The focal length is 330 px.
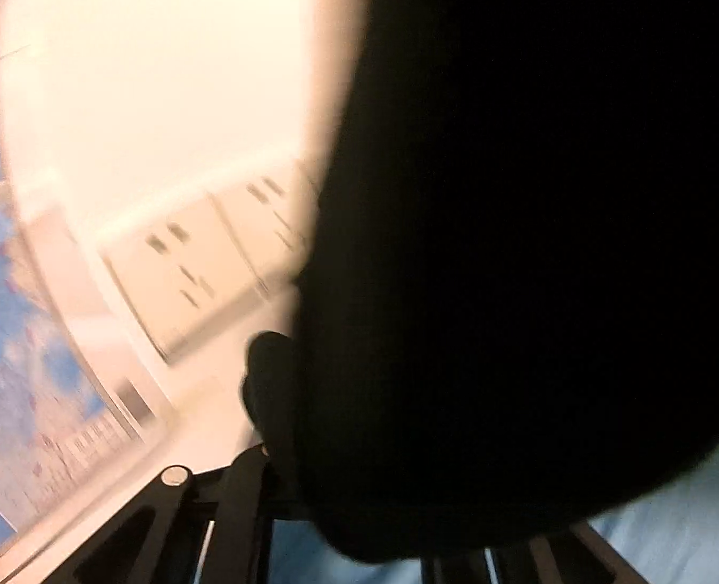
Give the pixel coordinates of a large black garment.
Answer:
[528,230]

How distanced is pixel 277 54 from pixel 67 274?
273 mm

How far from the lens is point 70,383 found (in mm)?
133

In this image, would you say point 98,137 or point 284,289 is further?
point 284,289

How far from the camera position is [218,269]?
21.2 cm

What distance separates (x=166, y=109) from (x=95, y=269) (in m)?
0.13

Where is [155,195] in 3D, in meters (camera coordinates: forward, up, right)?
(0.182, 0.066, -0.135)

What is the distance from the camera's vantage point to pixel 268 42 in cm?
25.1

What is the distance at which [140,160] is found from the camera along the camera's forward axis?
0.569 feet

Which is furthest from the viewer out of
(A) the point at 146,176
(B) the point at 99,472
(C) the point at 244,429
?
(C) the point at 244,429

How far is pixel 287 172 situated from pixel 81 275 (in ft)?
0.59

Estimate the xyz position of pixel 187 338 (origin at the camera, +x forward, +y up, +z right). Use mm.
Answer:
(192, -30, -112)

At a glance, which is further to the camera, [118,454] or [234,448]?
[234,448]

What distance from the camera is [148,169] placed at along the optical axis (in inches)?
7.01

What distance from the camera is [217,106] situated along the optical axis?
215mm

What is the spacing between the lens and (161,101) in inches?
7.17

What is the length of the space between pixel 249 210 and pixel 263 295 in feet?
0.21

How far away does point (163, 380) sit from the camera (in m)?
0.18
